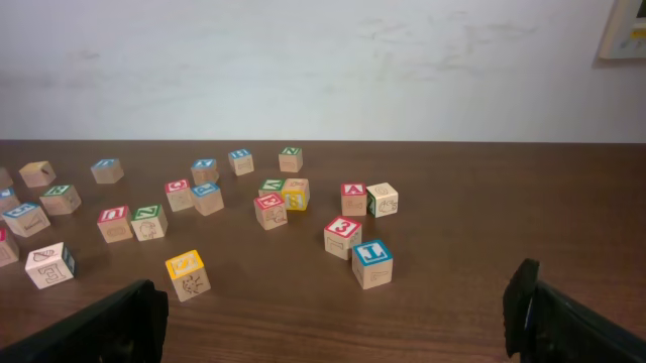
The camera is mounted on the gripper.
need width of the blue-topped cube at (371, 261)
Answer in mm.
41
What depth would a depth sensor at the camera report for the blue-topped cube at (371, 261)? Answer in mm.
300
